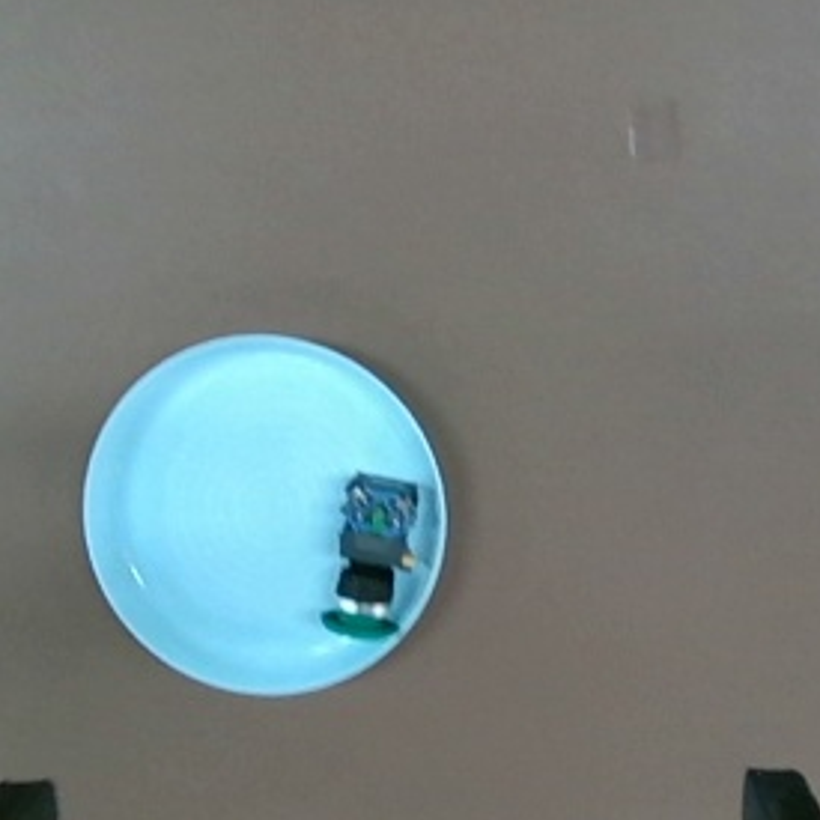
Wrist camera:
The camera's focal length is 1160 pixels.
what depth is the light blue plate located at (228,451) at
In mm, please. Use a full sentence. Seen from the camera, the light blue plate located at (228,451) lies at a depth of 594 millimetres.
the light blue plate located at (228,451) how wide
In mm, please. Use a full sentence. The physical width of the light blue plate located at (228,451) comes out to 183 millimetres.
